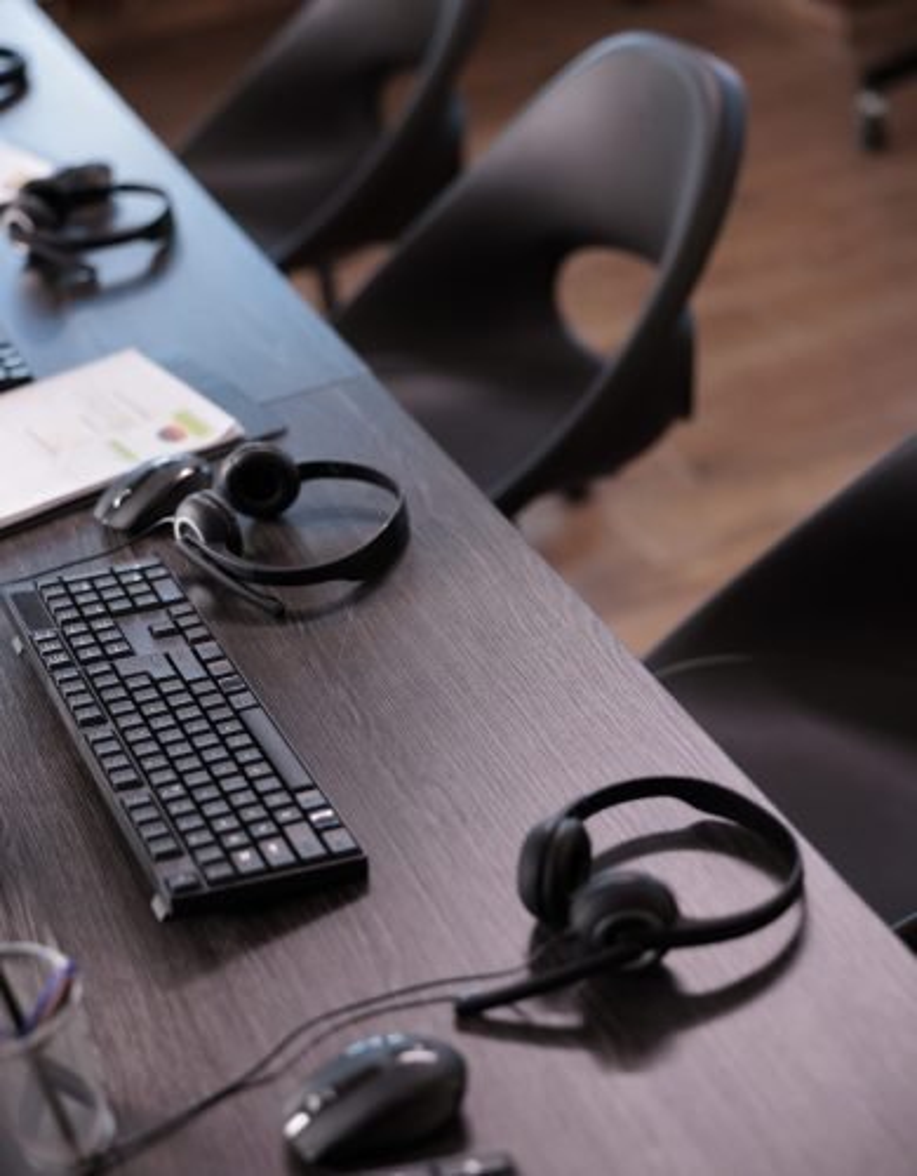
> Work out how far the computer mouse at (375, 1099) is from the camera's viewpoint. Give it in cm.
Somewhere near 152.2 cm.
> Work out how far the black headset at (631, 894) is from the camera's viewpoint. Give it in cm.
Somewhere near 161.7 cm.
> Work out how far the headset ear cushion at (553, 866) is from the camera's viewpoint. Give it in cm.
Somewhere near 164.4 cm.
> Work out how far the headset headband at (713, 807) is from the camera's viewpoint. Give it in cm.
Somewhere near 173.0 cm.
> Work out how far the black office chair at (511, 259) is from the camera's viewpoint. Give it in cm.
Somewhere near 282.0 cm.
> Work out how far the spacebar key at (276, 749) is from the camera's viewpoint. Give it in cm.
Somewhere near 179.8 cm.
